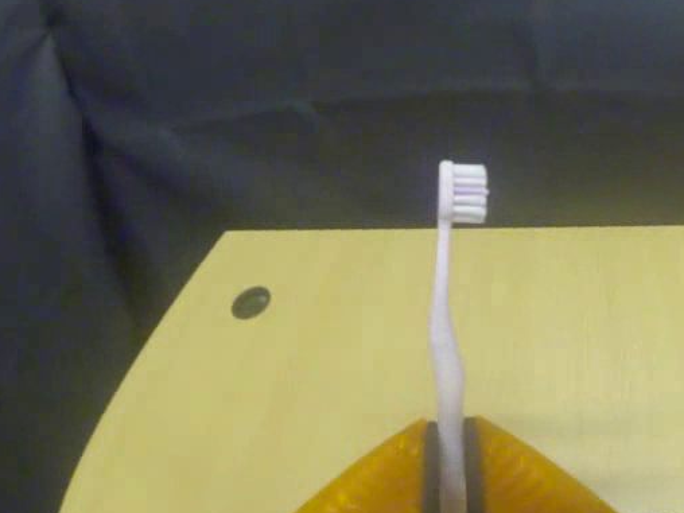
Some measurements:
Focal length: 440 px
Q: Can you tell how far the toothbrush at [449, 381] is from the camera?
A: approx. 0.133 m
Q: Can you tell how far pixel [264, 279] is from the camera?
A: approx. 0.583 m
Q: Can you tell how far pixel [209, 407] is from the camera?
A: approx. 0.440 m
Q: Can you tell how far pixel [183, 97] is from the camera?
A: approx. 0.639 m
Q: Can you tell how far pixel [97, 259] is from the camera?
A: approx. 0.800 m
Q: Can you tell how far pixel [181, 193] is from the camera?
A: approx. 0.803 m
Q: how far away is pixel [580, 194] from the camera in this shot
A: approx. 0.478 m
